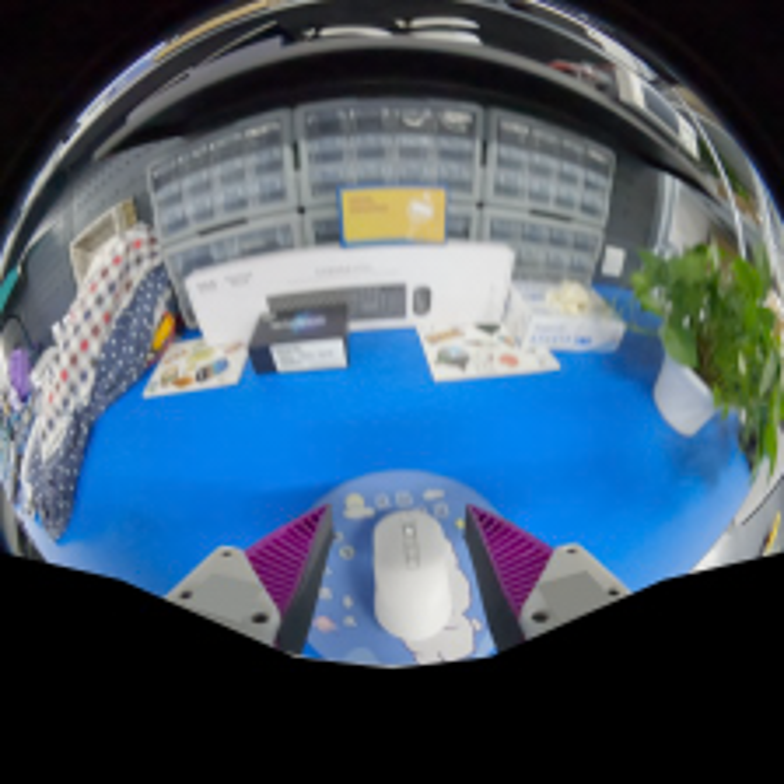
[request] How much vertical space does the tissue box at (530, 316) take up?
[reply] 6.9 cm
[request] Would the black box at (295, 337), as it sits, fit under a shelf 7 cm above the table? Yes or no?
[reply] yes
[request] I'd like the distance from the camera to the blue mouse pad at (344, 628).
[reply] 19.3 cm
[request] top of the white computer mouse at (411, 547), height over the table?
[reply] 4.4 cm
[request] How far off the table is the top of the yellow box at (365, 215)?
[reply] 21.7 cm
